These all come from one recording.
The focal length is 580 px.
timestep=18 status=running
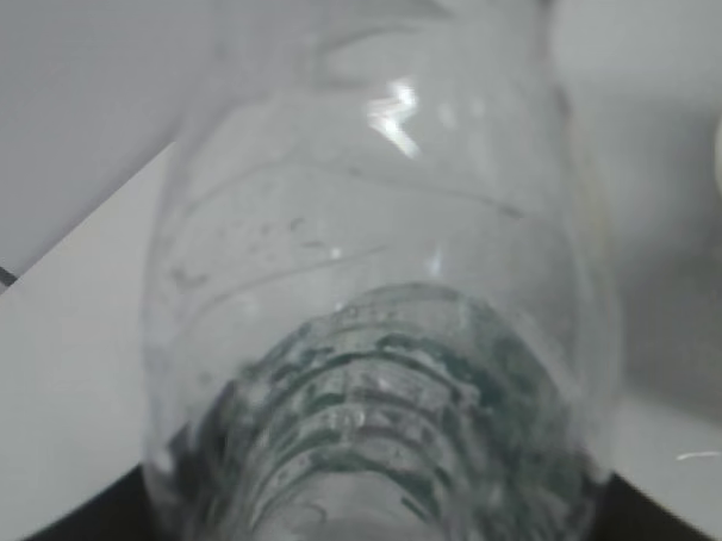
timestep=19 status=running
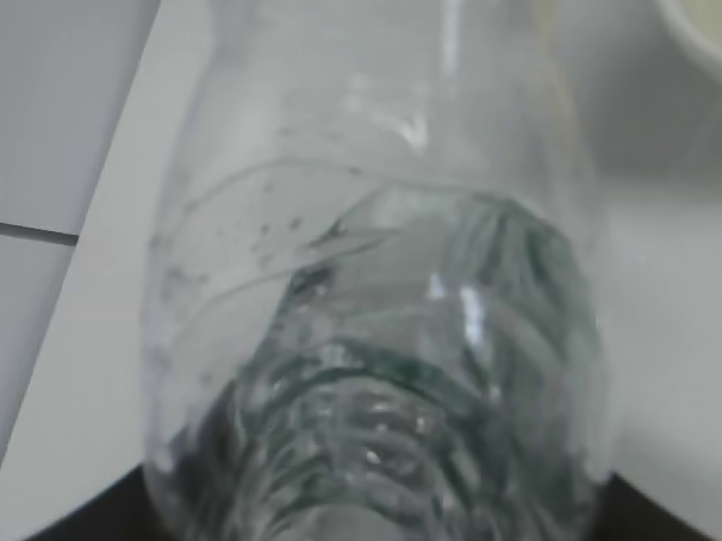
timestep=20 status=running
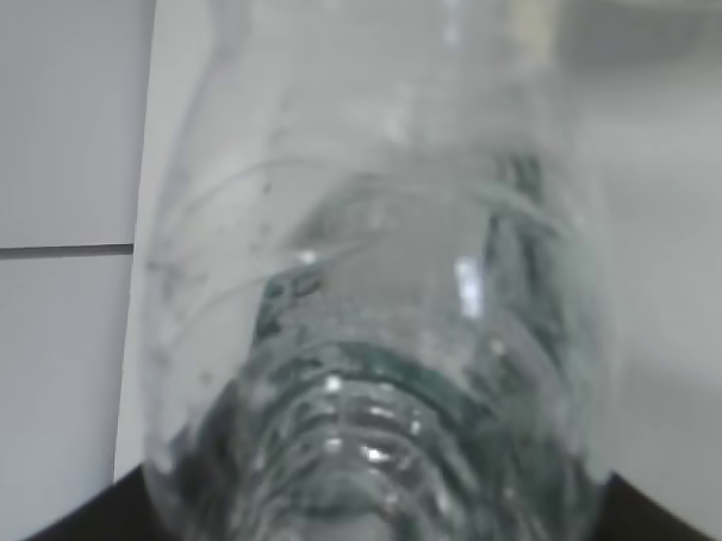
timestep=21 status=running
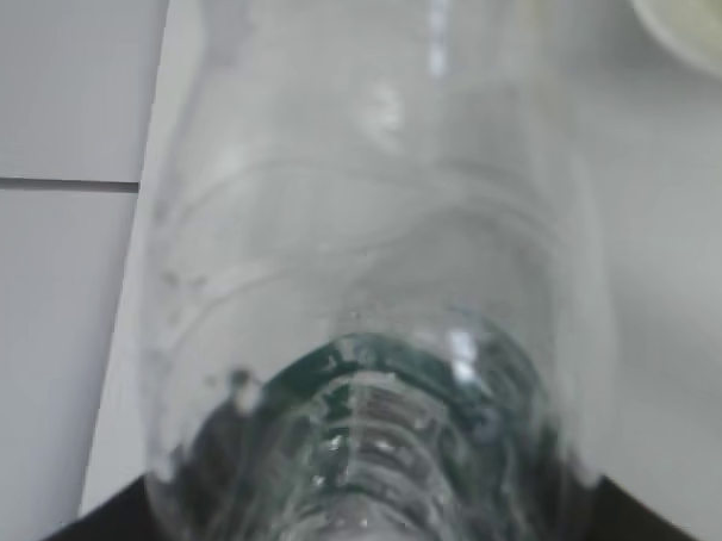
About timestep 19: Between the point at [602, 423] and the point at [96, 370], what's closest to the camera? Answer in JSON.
{"value": "point at [602, 423]"}
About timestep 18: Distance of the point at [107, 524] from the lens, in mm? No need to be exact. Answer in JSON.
{"value_mm": 72}
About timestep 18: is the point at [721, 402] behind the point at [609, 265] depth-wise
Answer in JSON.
{"value": false}
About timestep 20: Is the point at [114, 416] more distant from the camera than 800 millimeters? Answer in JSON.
{"value": false}
